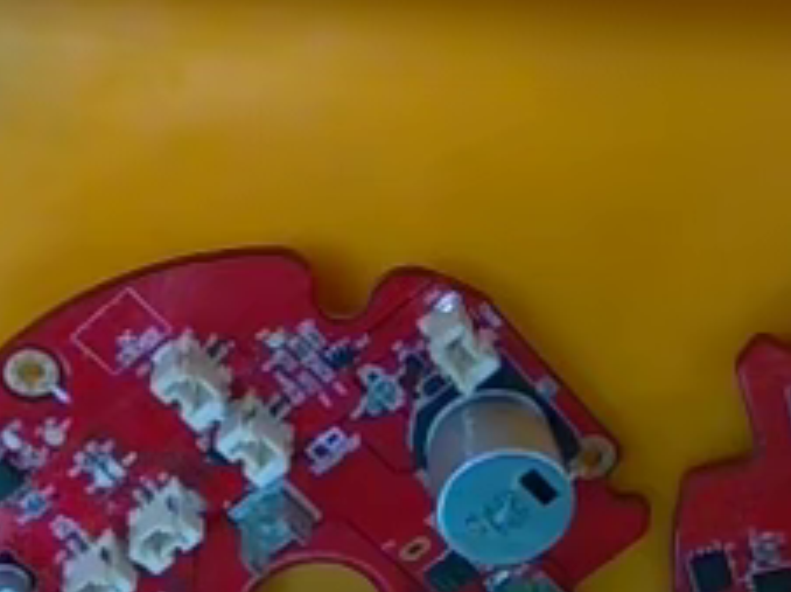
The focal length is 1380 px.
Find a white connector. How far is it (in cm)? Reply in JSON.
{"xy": [162, 523], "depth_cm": 16.9}
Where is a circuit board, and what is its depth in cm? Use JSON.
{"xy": [110, 516], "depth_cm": 17.6}
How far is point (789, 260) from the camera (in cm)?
17.4
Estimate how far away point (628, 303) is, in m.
0.17
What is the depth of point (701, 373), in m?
0.18
